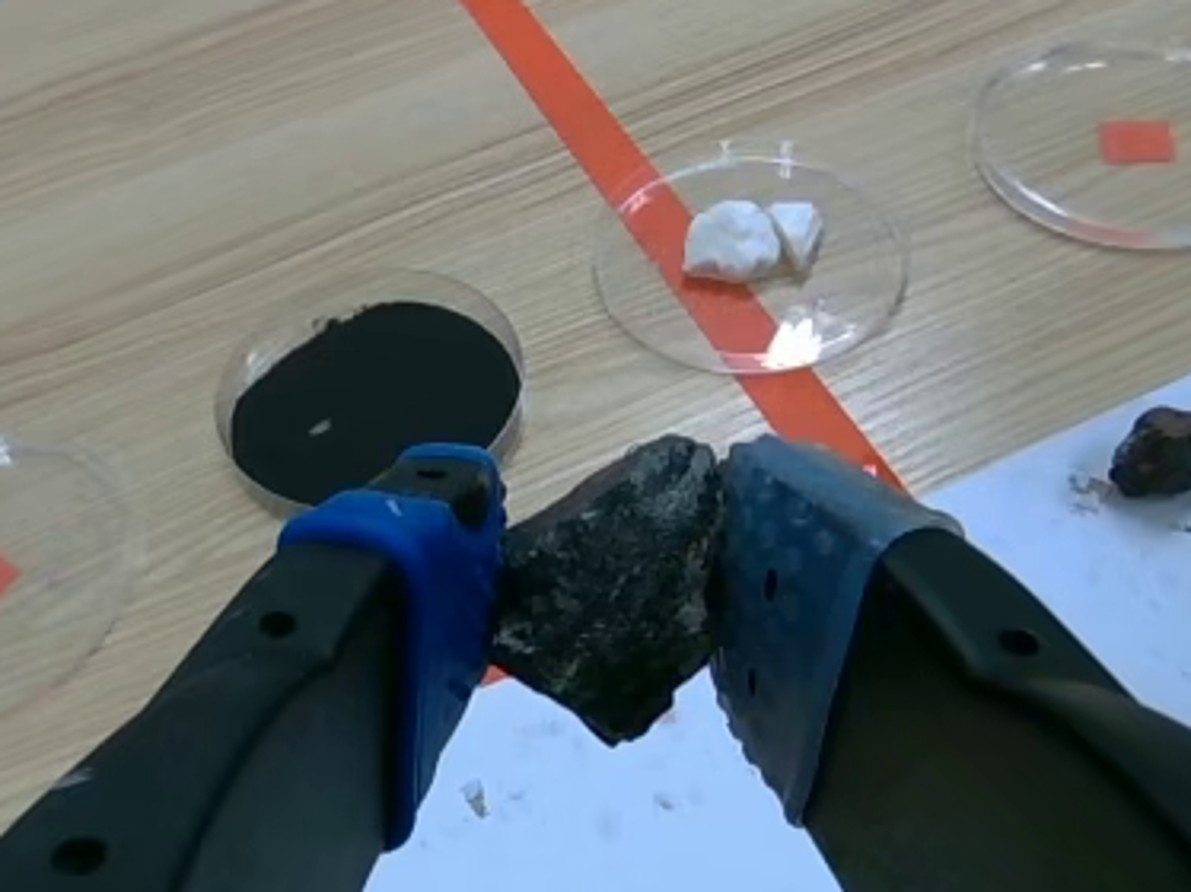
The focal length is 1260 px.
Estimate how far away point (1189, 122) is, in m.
0.38
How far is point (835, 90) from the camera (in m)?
0.41
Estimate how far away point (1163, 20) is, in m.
0.41
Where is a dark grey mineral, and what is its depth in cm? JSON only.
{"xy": [606, 625], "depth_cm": 12.9}
